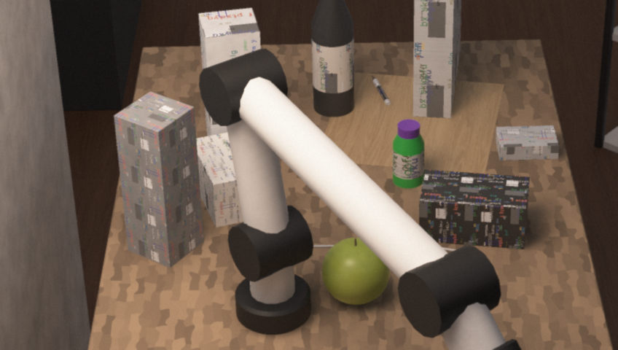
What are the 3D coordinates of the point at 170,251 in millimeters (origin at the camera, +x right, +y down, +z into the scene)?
(-174, 97, 2096)

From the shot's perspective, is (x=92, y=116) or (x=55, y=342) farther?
(x=92, y=116)

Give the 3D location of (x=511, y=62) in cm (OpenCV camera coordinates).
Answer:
(30.9, -17.1, 252.8)

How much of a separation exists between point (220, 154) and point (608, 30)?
4.923 ft

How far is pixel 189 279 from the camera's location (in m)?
2.086

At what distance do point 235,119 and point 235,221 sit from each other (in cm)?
34.3

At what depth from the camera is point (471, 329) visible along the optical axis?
162.1 centimetres

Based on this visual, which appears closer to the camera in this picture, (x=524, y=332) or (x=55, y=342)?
(x=524, y=332)

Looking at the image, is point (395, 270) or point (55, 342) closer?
point (395, 270)

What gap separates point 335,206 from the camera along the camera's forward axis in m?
1.739

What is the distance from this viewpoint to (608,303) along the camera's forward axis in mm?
3170

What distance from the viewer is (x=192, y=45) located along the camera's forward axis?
4.070m

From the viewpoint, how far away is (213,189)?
214.8 centimetres

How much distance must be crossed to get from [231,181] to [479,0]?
219.9 centimetres

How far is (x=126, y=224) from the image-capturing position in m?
2.116

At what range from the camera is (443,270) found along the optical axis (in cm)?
162.4

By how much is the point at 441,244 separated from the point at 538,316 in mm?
187

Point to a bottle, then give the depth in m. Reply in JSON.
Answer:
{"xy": [408, 155], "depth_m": 2.217}
